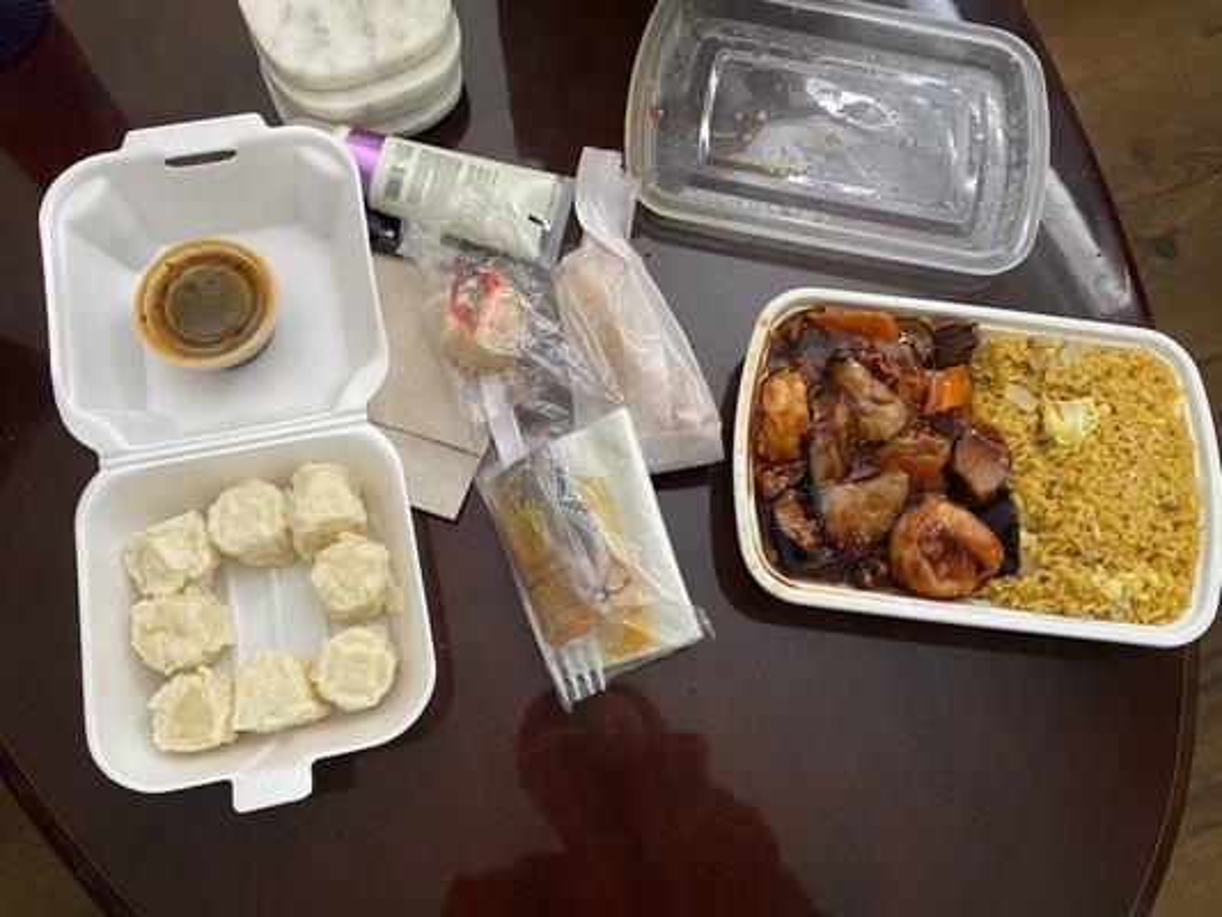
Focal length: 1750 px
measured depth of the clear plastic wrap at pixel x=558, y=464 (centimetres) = 76
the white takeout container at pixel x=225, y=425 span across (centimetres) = 13
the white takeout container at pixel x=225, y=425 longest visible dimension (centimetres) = 30
